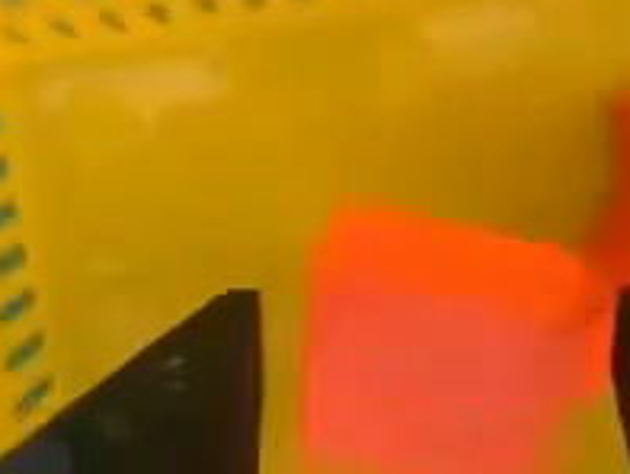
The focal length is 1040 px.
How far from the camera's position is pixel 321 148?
16.8cm

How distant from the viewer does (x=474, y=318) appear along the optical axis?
13.5cm

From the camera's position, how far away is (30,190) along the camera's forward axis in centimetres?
16.7

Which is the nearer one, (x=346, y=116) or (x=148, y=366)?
(x=148, y=366)

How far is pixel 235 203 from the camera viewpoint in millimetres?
169

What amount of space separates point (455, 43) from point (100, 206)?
6.3 cm

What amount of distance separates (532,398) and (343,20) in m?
0.065

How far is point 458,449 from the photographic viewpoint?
0.142 m

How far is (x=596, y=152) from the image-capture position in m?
0.168

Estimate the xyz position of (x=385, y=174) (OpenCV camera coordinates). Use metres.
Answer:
(0.012, -0.010, 0.169)

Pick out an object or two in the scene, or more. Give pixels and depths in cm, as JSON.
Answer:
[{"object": "red block", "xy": [442, 347], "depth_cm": 13.8}]

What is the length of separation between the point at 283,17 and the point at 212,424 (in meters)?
0.092

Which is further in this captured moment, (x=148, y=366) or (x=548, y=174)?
(x=548, y=174)

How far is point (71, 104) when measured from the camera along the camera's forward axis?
16.5 cm

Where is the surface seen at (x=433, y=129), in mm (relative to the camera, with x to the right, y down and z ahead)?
(19, -18, 167)

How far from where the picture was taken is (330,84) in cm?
16.5

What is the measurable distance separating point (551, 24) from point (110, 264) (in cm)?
8.1
